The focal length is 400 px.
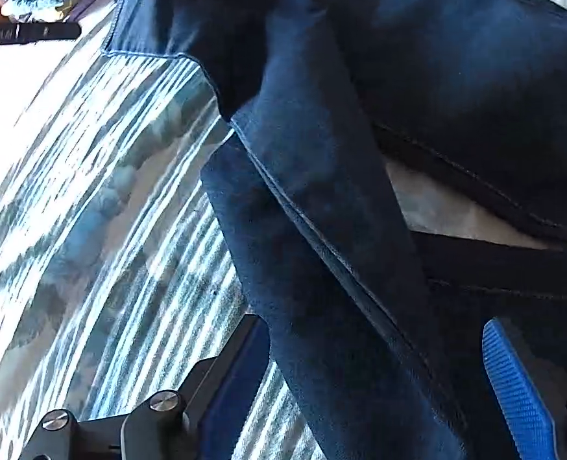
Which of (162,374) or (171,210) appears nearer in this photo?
(162,374)

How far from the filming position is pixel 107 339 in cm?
22.1

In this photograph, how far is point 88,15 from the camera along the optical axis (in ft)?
1.388

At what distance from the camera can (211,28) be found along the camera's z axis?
0.234 meters

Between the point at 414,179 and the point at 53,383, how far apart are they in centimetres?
26.1

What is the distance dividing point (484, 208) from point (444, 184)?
0.024 meters

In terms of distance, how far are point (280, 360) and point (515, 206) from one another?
0.428 feet

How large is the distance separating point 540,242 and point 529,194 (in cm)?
2.4

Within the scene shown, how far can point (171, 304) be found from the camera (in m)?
0.214

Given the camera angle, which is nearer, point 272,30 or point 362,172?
point 362,172

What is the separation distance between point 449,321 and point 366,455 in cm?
6.8

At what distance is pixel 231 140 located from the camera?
231 millimetres

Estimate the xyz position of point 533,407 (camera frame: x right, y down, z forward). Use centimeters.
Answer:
(5.0, 3.8, 6.5)

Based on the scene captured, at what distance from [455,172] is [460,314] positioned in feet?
0.232

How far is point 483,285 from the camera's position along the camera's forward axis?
0.158 metres

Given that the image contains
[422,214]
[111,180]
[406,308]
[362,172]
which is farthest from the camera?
[111,180]

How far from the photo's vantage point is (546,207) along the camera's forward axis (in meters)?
0.157

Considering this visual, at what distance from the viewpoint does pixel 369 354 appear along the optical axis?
0.516 ft

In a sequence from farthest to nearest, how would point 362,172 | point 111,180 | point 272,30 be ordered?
point 111,180
point 272,30
point 362,172

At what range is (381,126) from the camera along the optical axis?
7.85 inches

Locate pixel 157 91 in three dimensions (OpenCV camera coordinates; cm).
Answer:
(-10.2, -10.5, 29.0)

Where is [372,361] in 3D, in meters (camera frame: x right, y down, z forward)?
(0.035, 0.054, 0.156)

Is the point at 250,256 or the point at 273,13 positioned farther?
the point at 273,13
